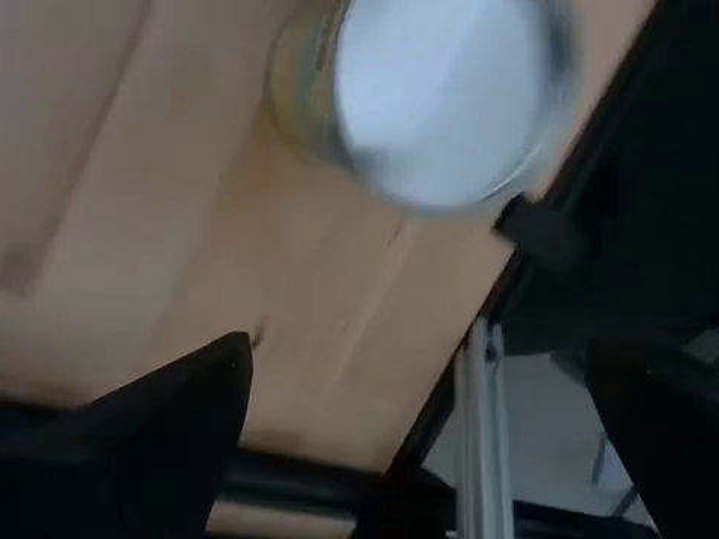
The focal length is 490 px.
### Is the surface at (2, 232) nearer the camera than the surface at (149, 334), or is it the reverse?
The surface at (2, 232).

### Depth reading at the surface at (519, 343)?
292 millimetres.

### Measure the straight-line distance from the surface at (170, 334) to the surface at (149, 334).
9 millimetres.

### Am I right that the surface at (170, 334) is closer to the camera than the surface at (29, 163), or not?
Nope.

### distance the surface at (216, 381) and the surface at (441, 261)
188 millimetres.

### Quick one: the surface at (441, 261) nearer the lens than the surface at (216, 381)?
Nope.

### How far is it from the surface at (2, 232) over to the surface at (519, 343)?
261 millimetres.

